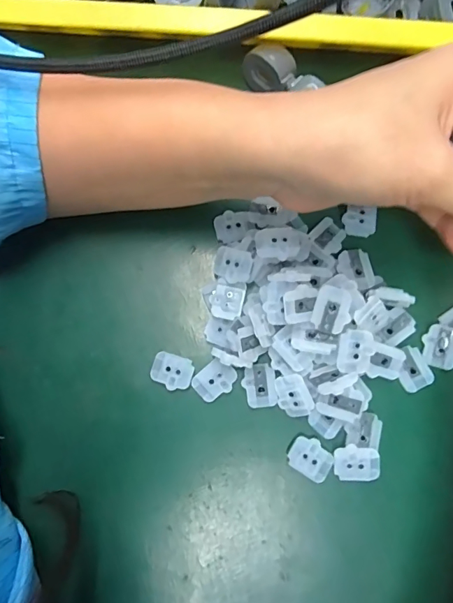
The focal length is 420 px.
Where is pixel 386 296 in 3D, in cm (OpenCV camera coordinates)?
(7.7, -0.3, 20.4)

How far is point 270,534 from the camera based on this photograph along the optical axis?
20.5cm

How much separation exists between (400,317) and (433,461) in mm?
74

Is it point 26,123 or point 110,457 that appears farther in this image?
point 110,457

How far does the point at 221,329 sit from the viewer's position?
8.61 inches

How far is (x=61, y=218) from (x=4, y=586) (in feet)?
0.549

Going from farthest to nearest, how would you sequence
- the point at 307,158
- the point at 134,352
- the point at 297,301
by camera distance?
the point at 134,352, the point at 297,301, the point at 307,158

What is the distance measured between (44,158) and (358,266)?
0.155 metres

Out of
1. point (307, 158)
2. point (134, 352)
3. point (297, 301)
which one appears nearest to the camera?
point (307, 158)

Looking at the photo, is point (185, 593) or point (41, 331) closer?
point (185, 593)

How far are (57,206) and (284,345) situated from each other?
0.423 ft

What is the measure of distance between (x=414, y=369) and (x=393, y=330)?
0.072ft

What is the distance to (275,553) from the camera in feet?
0.668

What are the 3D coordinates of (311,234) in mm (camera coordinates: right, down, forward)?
(44, -35, 221)

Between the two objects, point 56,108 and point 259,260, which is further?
point 259,260

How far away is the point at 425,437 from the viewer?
21.5cm

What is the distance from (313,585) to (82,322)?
173 millimetres

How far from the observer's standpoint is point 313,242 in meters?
0.221

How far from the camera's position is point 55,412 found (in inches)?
8.55

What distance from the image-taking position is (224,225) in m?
0.229

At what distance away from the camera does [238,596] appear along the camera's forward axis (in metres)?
0.201

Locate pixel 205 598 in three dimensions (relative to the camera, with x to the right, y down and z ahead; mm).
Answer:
(-10, 141, 201)

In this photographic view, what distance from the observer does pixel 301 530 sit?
8.04 inches
